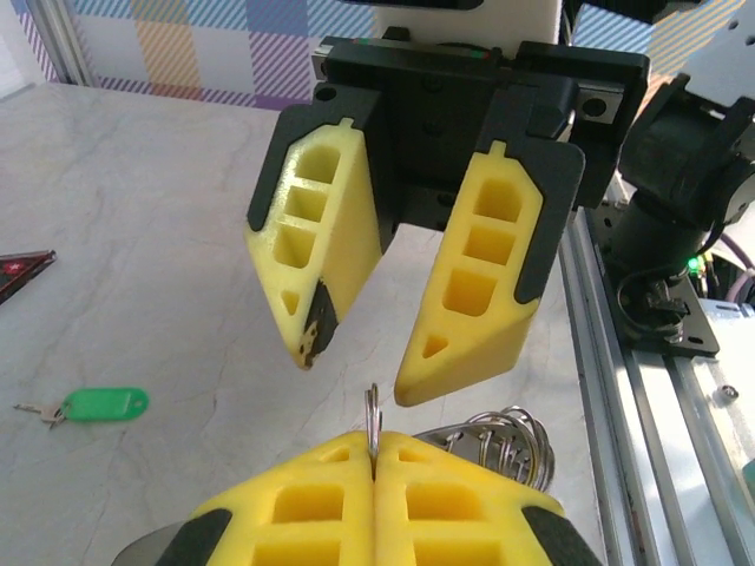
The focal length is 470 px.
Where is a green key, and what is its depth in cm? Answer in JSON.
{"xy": [98, 403], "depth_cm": 28.3}
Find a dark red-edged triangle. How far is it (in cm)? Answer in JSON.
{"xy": [19, 268], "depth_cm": 36.5}
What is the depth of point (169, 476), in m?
0.258
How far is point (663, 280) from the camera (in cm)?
37.6
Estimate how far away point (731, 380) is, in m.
0.327
